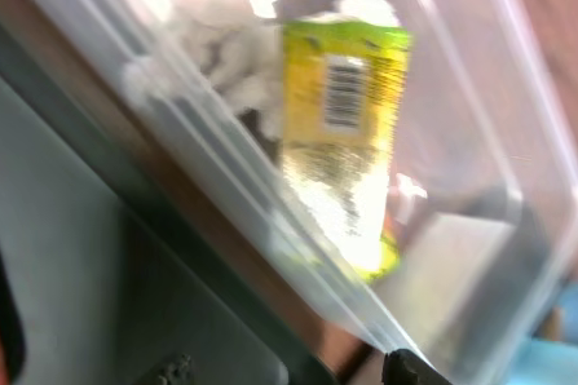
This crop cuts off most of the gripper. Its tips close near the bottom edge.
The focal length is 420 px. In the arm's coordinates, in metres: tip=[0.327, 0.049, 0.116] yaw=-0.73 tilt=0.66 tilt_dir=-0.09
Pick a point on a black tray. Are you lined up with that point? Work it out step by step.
Black tray: at (118, 295)
Where the gripper would land if lowered straight down: (149, 276)
Gap right in the picture ≈ -0.014 m
Gap up in the picture ≈ -0.007 m
Picture right, in the arm's axes = (cos(yaw), sin(yaw)) = (cos(-0.73), sin(-0.73)) = (0.745, -0.667)
Picture up, in the arm's axes = (-sin(yaw), cos(yaw)) = (0.667, 0.745)
Move = gap right · picture right + gap up · picture up = -0.014 · (0.745, -0.667) + (-0.007) · (0.667, 0.745) = (-0.015, 0.004) m
Goal = tip + move = (0.327, 0.049) + (-0.015, 0.004) = (0.312, 0.053) m
Length of the move = √((-0.015)² + 0.004²) = 0.016 m
Lined up (within 0.02 m)? 0.016 < 0.02, so yes
